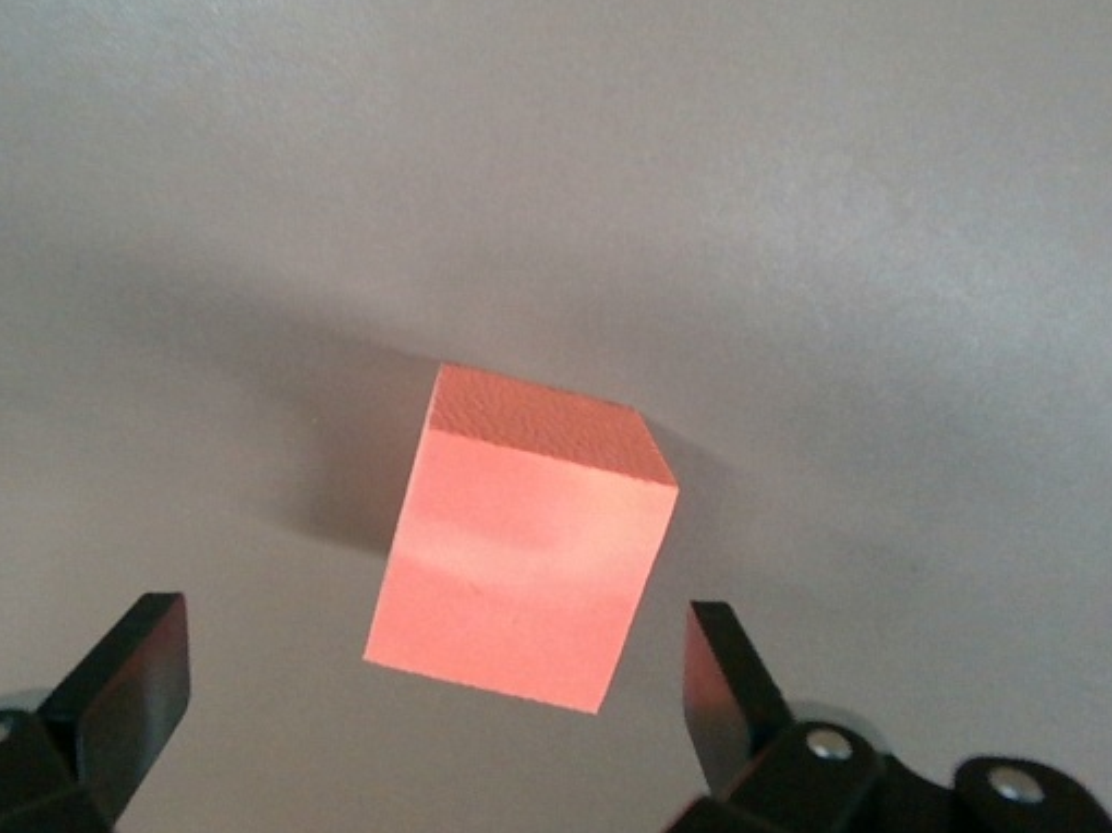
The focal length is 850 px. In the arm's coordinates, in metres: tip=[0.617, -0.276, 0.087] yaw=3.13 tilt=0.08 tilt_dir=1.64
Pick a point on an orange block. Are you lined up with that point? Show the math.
Orange block: pixel (544, 489)
Where the gripper would land: (445, 568)
Error right in the picture ≈ 0.023 m
Error up in the picture ≈ 0.018 m
Picture right, in the arm's axes = (cos(yaw), sin(yaw)) = (cos(3.13), sin(3.13)) = (-1.000, 0.012)
Picture up, in the arm's axes = (-sin(yaw), cos(yaw)) = (-0.012, -1.000)
Move = error right × picture right + error up × picture up = 0.023 × (-1.000, 0.012) + 0.018 × (-0.012, -1.000) = (-0.023, -0.018) m
Goal = tip + move = (0.617, -0.276) + (-0.023, -0.018) = (0.594, -0.294) m
Length of the move = √((-0.023)² + (-0.018)²) = 0.029 m
Lined up (within 0.02 m)? 0.029 ≥ 0.02, so no
